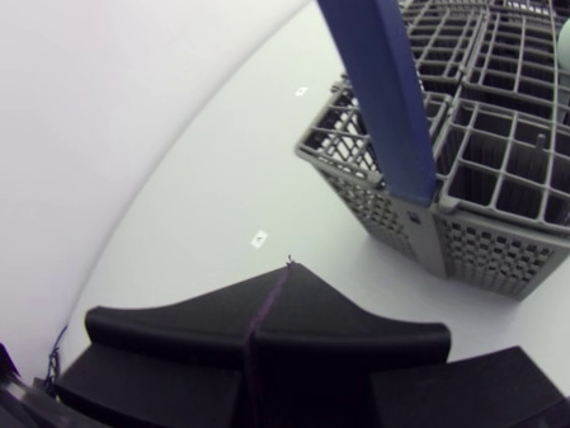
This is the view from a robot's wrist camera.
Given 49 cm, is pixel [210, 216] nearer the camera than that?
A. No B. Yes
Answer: B.
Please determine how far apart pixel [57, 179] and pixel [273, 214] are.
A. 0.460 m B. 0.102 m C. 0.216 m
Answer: A.
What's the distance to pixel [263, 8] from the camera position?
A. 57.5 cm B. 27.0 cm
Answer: A.
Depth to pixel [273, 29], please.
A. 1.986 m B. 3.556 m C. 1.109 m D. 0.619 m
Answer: D.
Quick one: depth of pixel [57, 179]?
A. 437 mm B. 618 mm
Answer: A.
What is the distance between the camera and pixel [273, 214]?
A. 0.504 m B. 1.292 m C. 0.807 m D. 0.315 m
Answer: D.
